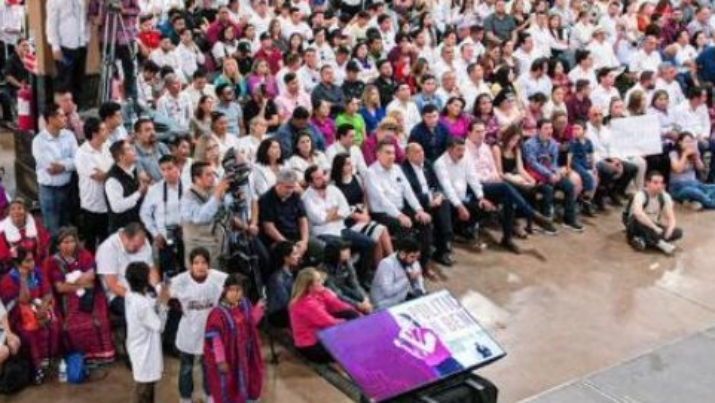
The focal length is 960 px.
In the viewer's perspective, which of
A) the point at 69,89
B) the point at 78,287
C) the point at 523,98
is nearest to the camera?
the point at 78,287

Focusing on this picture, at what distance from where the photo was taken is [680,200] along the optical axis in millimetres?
11192

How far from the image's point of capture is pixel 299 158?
878 cm

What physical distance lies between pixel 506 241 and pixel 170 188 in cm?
370

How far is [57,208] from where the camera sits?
8.36 m

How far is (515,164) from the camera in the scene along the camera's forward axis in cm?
1020

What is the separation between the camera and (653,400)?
18.8 ft

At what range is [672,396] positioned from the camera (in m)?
5.79

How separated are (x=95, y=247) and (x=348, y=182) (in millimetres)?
2335

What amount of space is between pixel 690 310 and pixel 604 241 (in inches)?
58.0

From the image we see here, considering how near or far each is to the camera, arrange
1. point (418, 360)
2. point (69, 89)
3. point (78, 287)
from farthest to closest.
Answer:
point (69, 89) → point (78, 287) → point (418, 360)

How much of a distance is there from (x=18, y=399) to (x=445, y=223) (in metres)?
4.32

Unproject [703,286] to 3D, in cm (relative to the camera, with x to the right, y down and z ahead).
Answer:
(311, 77, 924)

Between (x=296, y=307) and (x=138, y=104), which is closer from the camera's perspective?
(x=296, y=307)

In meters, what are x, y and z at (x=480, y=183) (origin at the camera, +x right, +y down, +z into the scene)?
(1.20, -0.18, 9.76)

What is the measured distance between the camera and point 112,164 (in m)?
7.94

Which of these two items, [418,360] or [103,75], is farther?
[103,75]

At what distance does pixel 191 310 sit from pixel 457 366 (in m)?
1.85

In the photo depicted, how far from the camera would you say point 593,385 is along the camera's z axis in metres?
5.84

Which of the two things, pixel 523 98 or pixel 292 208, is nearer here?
pixel 292 208

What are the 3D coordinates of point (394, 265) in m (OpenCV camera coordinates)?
(0.29, 0.52, 7.90)

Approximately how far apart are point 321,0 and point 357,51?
3513 mm

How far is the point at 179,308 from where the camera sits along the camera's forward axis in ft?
22.4
